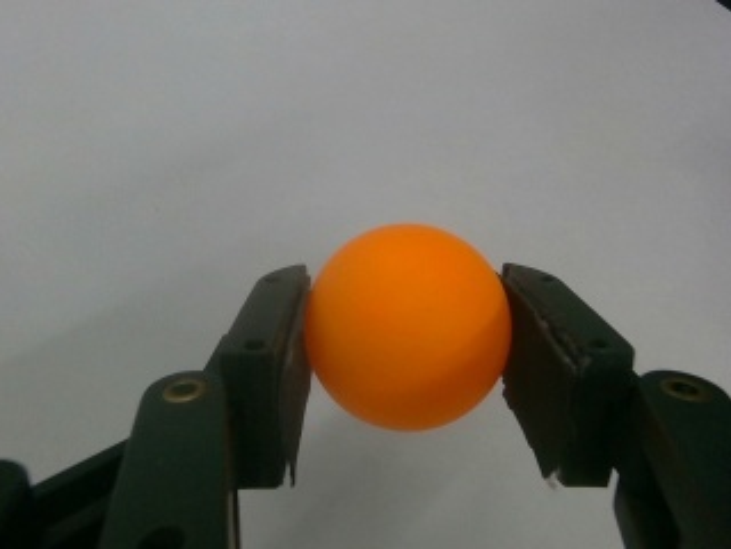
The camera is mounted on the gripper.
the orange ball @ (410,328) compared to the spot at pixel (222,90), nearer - the orange ball @ (410,328)
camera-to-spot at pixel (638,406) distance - 7 cm
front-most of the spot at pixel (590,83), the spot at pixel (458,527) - the spot at pixel (458,527)
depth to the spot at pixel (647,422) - 6 cm
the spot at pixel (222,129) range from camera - 21 cm
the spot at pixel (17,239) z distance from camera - 16 cm
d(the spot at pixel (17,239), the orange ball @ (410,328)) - 16 cm
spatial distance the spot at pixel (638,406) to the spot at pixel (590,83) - 29 cm
